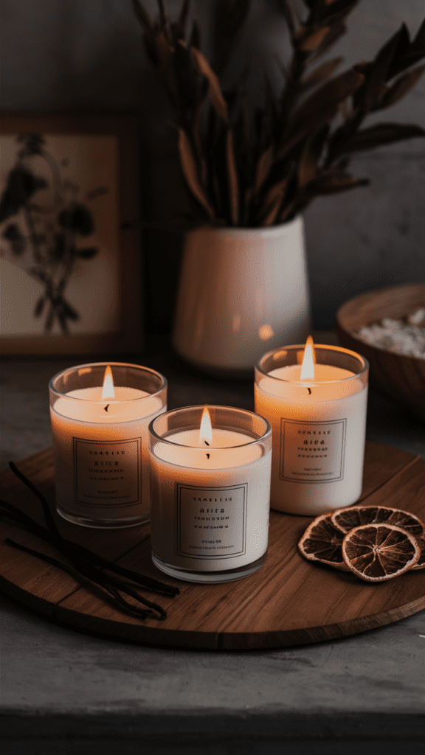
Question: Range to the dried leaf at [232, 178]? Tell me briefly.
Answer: 37.3 in.

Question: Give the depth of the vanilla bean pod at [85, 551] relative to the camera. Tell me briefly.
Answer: 28.3 in or so.

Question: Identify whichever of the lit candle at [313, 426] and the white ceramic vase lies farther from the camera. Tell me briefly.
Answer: The white ceramic vase.

